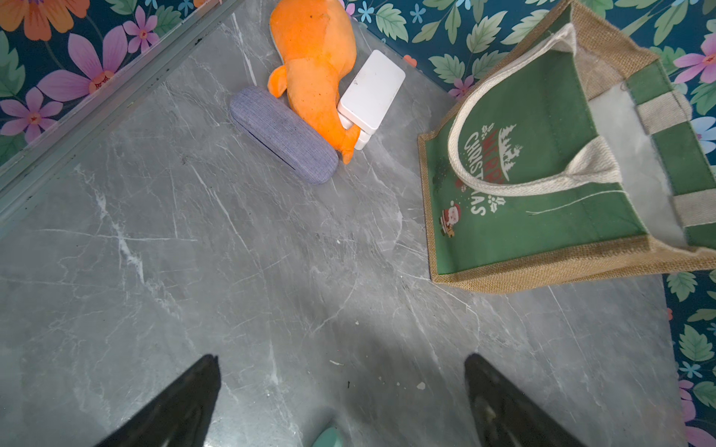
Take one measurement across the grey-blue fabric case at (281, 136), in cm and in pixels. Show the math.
True span ≈ 5.9 cm
Opposite edges: (270, 151), (298, 116)
Apparent span = √((298 − 270)² + (151 − 116)²) = 45 px
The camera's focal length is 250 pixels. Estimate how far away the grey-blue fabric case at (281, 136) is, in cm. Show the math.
Distance = focal length × true span ÷ apparent span = 250 × 5.9 ÷ 45 = 32.8 cm
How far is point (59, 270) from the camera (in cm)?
24.3
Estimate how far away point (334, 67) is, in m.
0.354
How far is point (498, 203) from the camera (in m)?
0.294
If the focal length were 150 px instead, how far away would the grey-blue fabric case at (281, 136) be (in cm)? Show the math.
Distance = focal length × true span ÷ apparent span = 150 × 5.9 ÷ 45 = 19.7 cm
